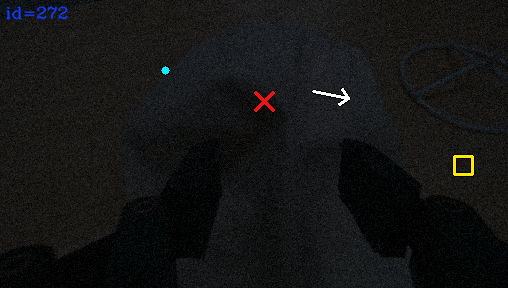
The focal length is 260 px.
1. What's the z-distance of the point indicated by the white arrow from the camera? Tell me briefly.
About 6.1 inches.
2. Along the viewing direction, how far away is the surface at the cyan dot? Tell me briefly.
Roughly 11.8 inches from the viewpoint.
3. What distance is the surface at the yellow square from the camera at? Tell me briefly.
8.9 inches from the camera.
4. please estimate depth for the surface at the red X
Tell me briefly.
It's roughly 4.7 inches from the lens.
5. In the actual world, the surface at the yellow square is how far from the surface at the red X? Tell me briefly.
About 8.3 inches, straight-line.
